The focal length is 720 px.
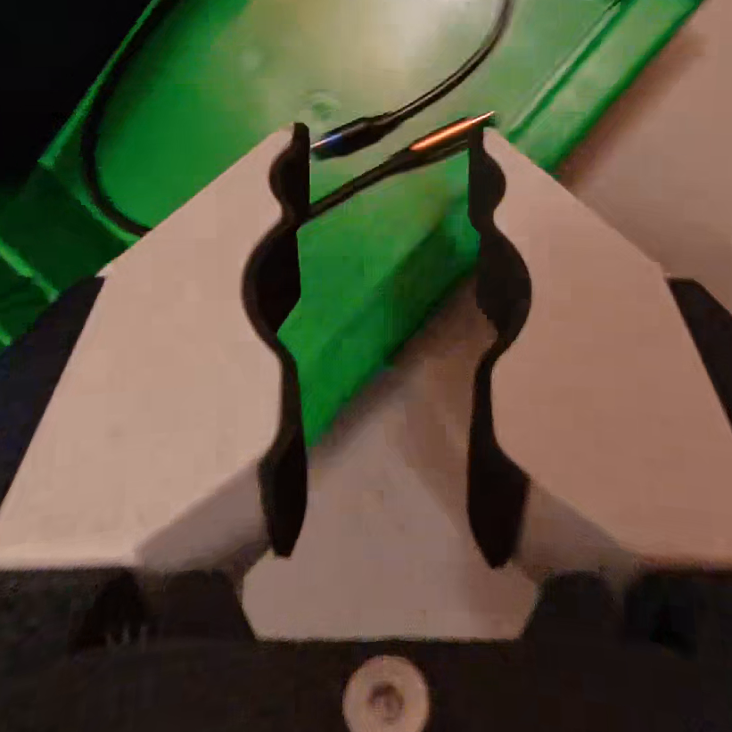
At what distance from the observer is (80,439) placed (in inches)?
3.06

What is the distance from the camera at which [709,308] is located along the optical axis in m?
0.09

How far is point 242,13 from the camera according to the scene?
0.24 m

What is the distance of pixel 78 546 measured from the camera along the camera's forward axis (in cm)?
7.0

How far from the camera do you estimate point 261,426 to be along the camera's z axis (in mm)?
78

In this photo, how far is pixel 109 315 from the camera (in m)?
0.09

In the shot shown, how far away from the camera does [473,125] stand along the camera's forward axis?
22.8 cm

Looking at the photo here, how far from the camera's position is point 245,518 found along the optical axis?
0.07m

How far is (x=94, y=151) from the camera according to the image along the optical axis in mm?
274
